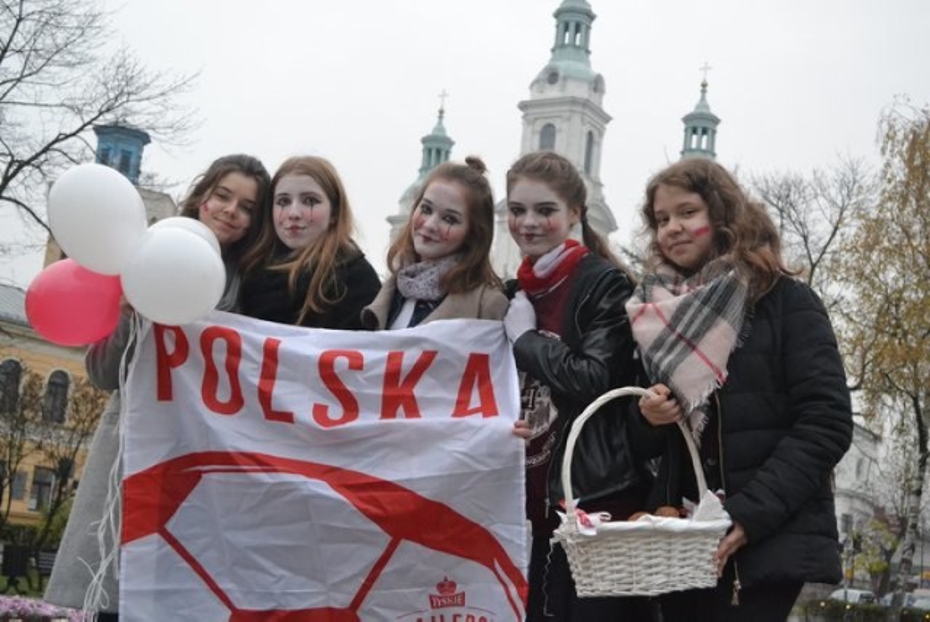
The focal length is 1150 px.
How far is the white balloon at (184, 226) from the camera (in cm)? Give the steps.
Edge pixels: (150, 225), (220, 249)
Actual span ≈ 27.5 cm
Span in the image = √((220 − 150)² + (249 − 225)²) = 74 px
Distance = focal length × actual span / span in the image = 1150 × 27.5 / 74 = 427.4 cm
